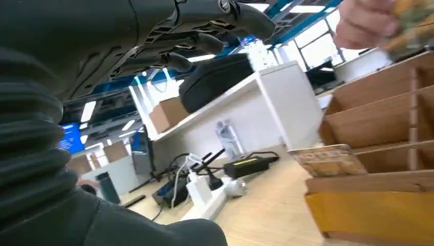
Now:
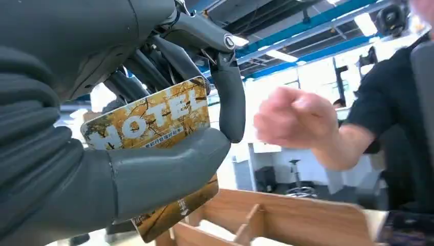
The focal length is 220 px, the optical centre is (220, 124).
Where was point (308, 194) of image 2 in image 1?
hidden
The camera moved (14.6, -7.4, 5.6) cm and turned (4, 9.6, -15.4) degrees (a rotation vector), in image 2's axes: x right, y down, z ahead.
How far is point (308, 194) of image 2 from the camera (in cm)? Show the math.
Same point in image 1: hidden, so can't triangulate
Estimated depth ≈ 262.1 cm
